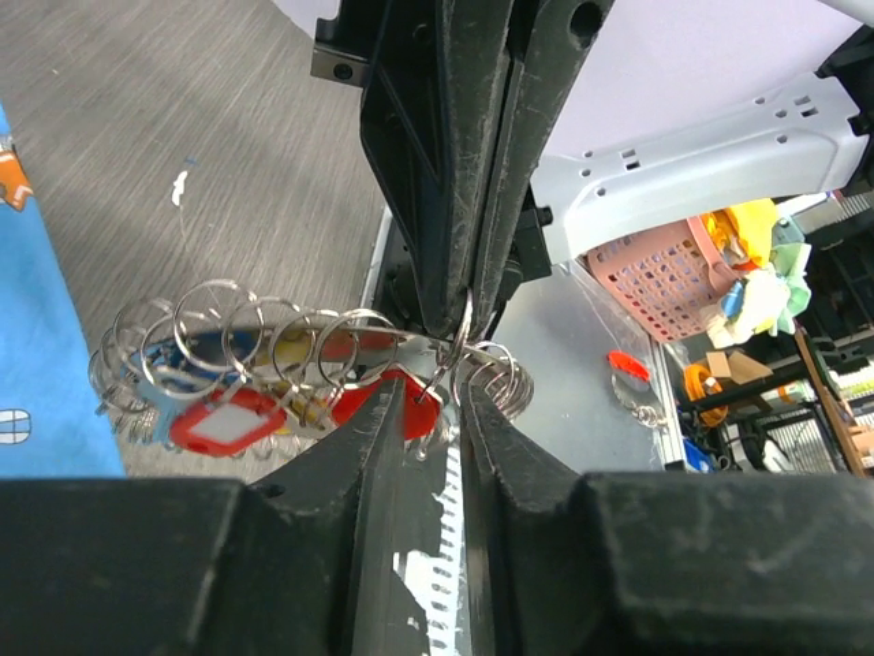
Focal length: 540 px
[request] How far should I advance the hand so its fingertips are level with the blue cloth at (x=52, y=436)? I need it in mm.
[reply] roughly 30mm
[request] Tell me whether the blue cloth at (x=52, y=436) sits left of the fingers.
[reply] yes
